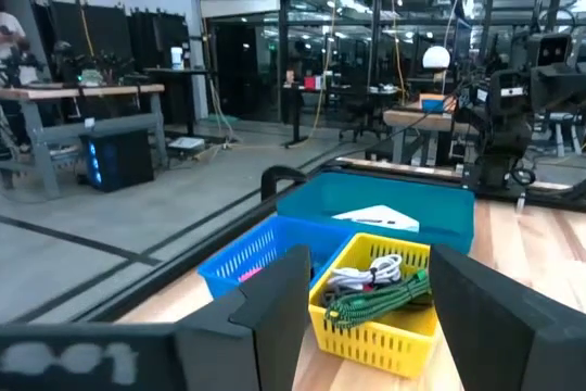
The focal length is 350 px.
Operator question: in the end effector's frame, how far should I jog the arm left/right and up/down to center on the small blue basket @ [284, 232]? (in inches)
It's 3.3 in to the left and 5.6 in down.
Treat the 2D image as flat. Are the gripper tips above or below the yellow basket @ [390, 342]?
In the 2D image, the gripper tips are above the yellow basket @ [390, 342].
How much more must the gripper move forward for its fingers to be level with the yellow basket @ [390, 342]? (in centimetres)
12.6 cm.
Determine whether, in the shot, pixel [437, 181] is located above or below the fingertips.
Pixel [437, 181] appears above the fingertips in the shot.
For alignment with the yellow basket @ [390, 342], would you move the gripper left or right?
Right, no doubt.
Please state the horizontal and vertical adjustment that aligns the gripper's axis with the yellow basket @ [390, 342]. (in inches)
The sideways and vertical offset from the gripper's axis to the yellow basket @ [390, 342] is 1.1 in to the right and 5.8 in down.
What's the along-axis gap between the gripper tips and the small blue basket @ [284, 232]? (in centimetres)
31.7 cm in the pointing direction.
